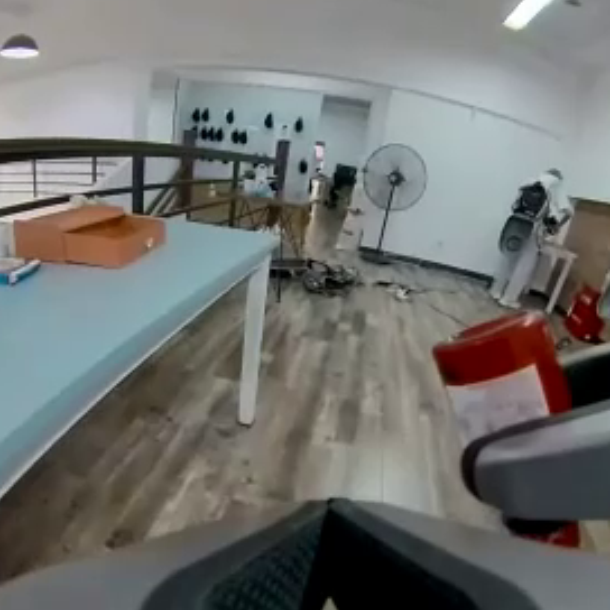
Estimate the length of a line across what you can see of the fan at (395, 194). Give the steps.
Physical size ≈ 70.6 cm
Edges: (370, 200), (425, 189)
Size in pixels = sqrt((425 - 370)^2 + (200 - 189)^2) = 56 px
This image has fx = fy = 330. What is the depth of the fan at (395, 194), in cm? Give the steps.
Depth = focal length * physical size / size in pixels = 330 * 70.6 / 56 = 416.0 cm
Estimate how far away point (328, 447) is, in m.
1.323
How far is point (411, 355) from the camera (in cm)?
216.3
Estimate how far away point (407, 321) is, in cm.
266.1
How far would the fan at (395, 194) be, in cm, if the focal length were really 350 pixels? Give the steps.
Depth = focal length * physical size / size in pixels = 350 * 70.6 / 56 = 441.2 cm
